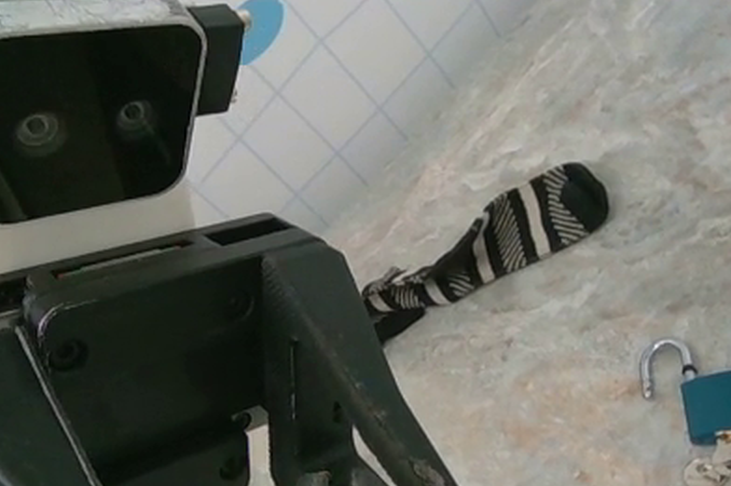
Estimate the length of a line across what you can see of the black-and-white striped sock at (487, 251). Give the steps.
Real size: about 4.7 cm
Edges: (473, 223), (500, 277)
Size in the image = sqrt((500 - 473)^2 + (277 - 223)^2) = 60 px
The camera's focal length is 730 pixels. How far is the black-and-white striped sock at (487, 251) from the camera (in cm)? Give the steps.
Depth = focal length * real size / size in the image = 730 * 4.7 / 60 = 57.2 cm
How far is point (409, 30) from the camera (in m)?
0.82
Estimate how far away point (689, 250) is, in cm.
47.3
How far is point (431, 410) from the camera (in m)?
0.53
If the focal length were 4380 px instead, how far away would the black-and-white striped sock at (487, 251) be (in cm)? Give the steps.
Depth = focal length * real size / size in the image = 4380 * 4.7 / 60 = 343.1 cm
